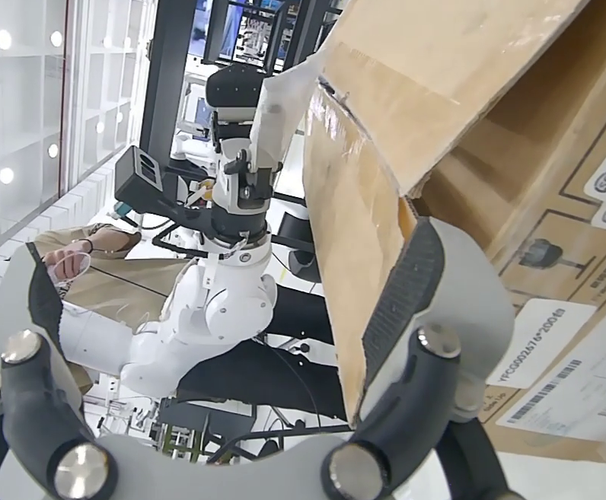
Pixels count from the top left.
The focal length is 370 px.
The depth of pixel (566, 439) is 21.4 centimetres.
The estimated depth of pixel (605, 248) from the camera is 14.1 centimetres.
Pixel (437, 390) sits 7.4 centimetres from the camera.
